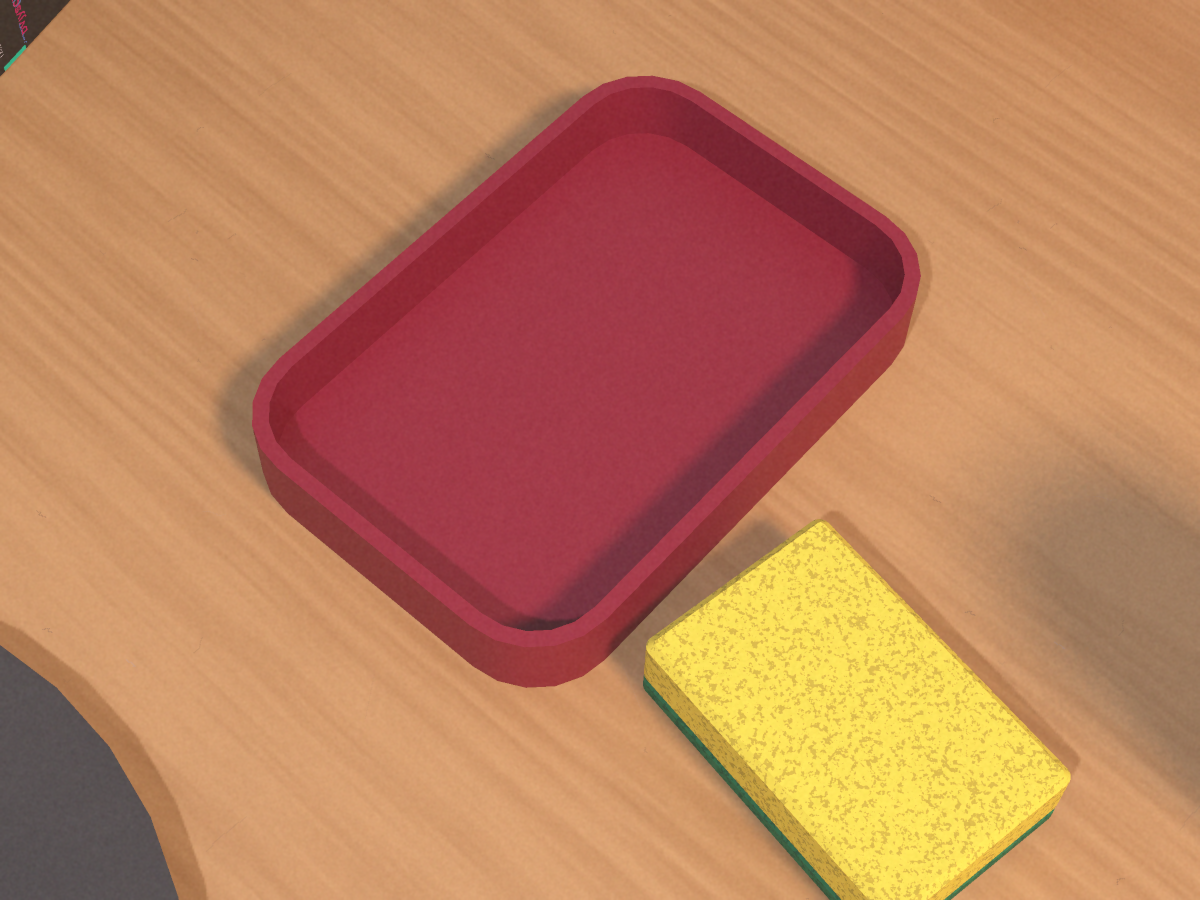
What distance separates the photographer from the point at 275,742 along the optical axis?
0.523 meters

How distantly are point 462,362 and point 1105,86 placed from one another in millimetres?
217

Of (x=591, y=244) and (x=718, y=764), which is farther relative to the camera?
(x=591, y=244)

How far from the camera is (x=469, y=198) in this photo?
58.3 cm

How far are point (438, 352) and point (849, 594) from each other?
0.450ft

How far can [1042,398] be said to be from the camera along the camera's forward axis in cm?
58.0

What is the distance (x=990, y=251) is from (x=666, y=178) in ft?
0.314

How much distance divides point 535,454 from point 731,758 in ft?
0.346

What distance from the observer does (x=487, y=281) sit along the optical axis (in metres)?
0.593

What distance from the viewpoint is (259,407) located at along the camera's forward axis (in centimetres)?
54.6

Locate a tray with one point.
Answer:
[585, 376]

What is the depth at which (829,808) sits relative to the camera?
0.491 metres

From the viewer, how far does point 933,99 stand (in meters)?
0.635

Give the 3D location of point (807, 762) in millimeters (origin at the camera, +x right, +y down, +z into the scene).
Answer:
(49, 73, 496)

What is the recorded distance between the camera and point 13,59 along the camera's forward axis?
634 millimetres

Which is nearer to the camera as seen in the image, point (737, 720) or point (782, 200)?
point (737, 720)

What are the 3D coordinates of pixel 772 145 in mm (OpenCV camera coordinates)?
(49, -86, 595)

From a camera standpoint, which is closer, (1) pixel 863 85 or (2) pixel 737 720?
(2) pixel 737 720
